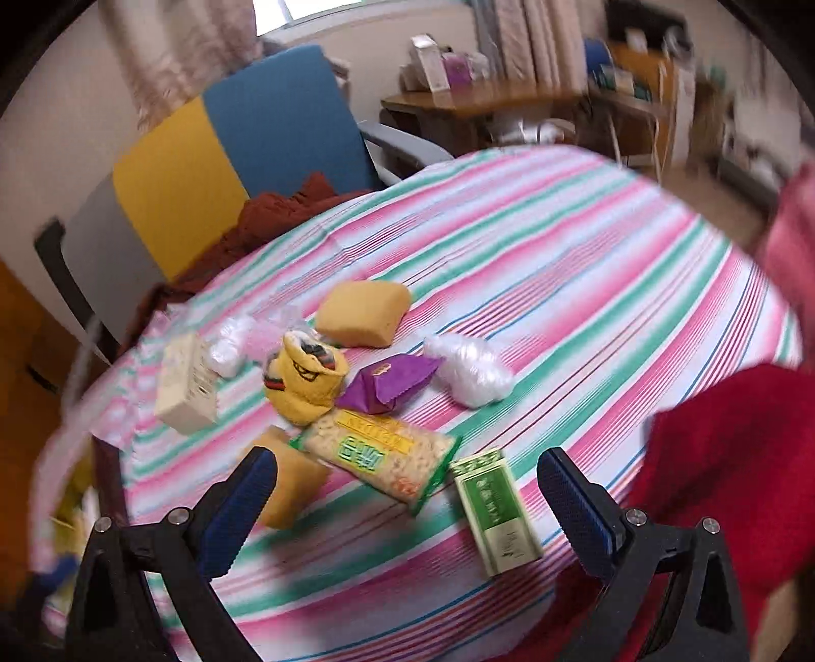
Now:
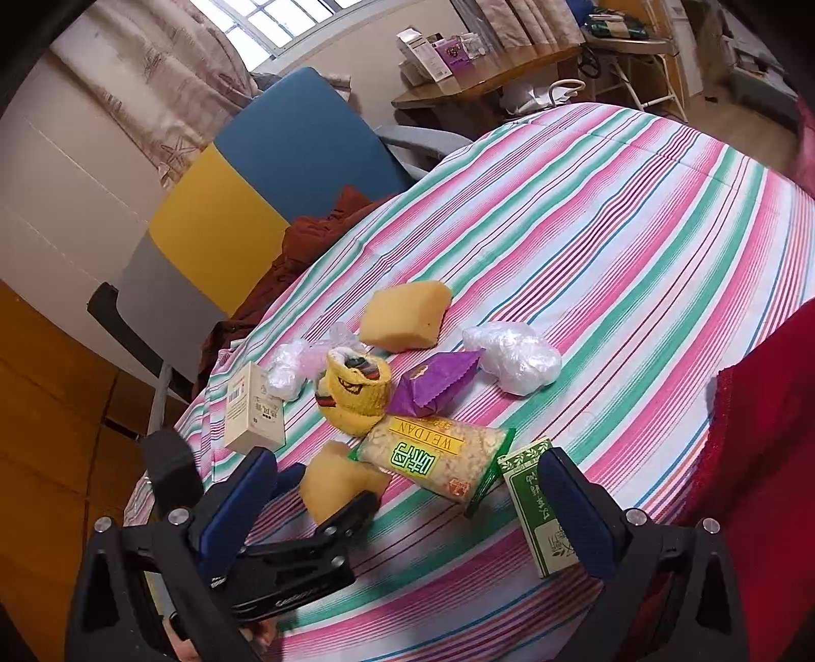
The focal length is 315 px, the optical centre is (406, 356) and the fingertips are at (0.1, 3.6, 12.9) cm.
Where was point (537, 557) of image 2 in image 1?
[487, 557]
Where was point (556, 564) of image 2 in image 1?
[505, 565]
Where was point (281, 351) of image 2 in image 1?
[226, 325]
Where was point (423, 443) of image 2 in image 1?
[373, 440]
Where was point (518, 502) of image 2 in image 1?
[470, 504]
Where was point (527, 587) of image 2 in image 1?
[470, 588]
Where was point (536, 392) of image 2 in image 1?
[486, 405]
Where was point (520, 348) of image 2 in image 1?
[479, 362]
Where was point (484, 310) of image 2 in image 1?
[442, 321]
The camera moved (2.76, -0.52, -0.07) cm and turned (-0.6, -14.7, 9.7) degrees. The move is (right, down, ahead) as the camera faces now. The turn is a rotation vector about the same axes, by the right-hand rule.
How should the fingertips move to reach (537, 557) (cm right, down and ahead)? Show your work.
In image 1: (487, 557)
Lens distortion: noticeable, but triangulation still works here
Corrected for the turn = (487, 557) rotated by (0.6, 14.7, -9.7) degrees = (619, 551)
Disparity in x = 619 − 537 = 82 px
Pixels from centre = 619 − 406 = 213 px
Depth = (focal length × move right − pixels from centre × move ahead) ÷ disparity = (315 × 2.76 − 213 × (-0.07)) ÷ 82 = (869.4 − (-14.91)) ÷ 82 = 884.31 ÷ 82 = 10.8 cm
Right of the camera ≈ 5.8 cm
Down from the camera ≈ 8.8 cm
From the fingertips = (right, down, depth) − fingertips = (5.8, 8.8, 10.8) − (0.1, 3.6, 12.9) = (5.7, 5.2, -2.1) cm
Would the fingertips close on that exact spot? no
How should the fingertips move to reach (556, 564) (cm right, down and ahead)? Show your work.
In image 1: (505, 565)
Lens distortion: noticeable, but triangulation still works here
Corrected for the turn = (505, 565) rotated by (0.6, 14.7, -9.7) degrees = (643, 560)
Disparity in x = 643 − 556 = 87 px
Pixels from centre = 643 − 406 = 237 px
Depth = (focal length × move right − pixels from centre × move ahead) ÷ disparity = (315 × 2.76 − 237 × (-0.07)) ÷ 87 = (869.4 − (-16.59)) ÷ 87 = 885.99 ÷ 87 = 10.2 cm
Right of the camera ≈ 6.5 cm
Down from the camera ≈ 9.0 cm
From the fingertips = (right, down, depth) − fingertips = (6.5, 9.0, 10.2) − (0.1, 3.6, 12.9) = (6.4, 5.4, -2.7) cm
Would the fingertips close on that exact spot? no
